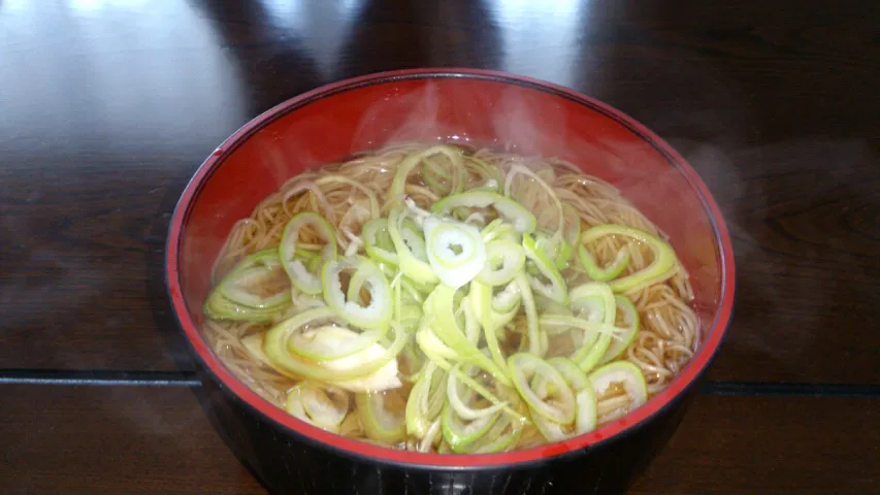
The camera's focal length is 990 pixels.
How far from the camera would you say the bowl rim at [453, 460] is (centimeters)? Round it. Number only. 24
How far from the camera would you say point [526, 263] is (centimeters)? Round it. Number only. 33
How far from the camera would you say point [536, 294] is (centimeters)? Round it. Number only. 32
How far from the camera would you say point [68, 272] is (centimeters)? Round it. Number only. 36
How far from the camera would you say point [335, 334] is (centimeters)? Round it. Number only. 30
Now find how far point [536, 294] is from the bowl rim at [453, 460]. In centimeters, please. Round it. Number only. 9
